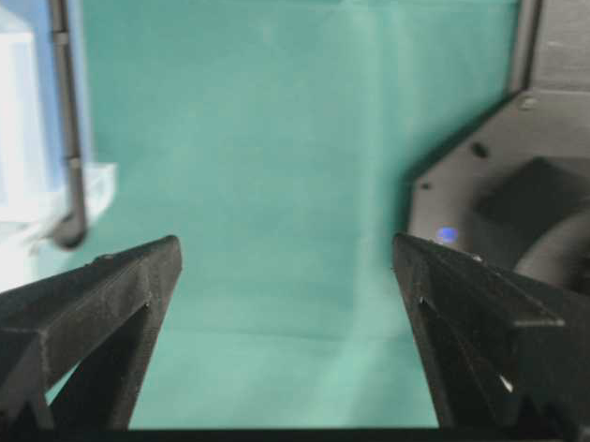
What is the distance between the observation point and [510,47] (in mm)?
385

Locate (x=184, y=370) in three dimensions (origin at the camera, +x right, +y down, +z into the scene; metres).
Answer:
(-0.085, 0.115, 0.468)

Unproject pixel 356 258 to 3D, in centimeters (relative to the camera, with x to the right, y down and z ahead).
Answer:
(4.4, 2.7, 43.5)

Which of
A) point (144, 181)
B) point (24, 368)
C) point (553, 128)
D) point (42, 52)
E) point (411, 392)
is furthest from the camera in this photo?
point (411, 392)

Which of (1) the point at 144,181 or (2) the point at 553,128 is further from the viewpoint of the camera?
(1) the point at 144,181

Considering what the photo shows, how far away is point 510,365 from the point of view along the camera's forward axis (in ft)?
0.31

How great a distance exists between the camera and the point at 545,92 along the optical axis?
0.38 metres

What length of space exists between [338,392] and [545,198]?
0.22m

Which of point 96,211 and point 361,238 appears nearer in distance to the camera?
point 96,211

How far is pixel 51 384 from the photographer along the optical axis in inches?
3.70

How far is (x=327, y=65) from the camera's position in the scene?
38.8cm

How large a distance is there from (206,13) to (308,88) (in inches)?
3.07

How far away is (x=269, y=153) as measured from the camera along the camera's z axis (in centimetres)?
40.8

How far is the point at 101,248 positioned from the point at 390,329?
0.720ft

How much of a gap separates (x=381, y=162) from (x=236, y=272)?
13.0cm

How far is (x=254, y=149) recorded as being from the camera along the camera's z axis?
1.334 ft

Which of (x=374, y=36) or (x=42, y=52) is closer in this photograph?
(x=42, y=52)

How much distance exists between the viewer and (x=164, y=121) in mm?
399

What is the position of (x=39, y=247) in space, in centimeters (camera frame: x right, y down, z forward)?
(-12.1, 1.3, 28.6)

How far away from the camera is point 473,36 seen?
0.38 meters

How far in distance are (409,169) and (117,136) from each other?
0.20 m

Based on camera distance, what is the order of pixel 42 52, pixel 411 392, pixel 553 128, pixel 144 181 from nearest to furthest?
1. pixel 42 52
2. pixel 553 128
3. pixel 144 181
4. pixel 411 392

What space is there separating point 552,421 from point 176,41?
0.35m
